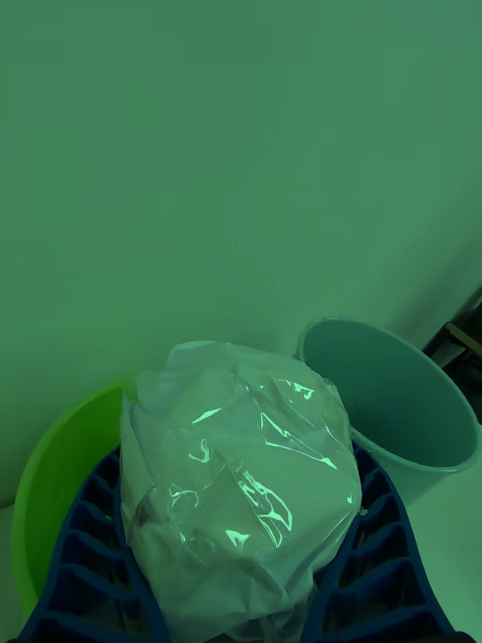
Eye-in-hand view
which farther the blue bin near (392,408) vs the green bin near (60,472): The blue bin.
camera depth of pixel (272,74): 0.255 metres.
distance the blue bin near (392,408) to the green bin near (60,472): 0.326 metres.
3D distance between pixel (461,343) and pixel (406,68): 1.226 metres.
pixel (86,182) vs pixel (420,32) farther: Pixel (420,32).
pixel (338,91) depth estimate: 0.303 metres.
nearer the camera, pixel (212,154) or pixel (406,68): Pixel (212,154).
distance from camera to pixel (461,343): 1.354 metres.
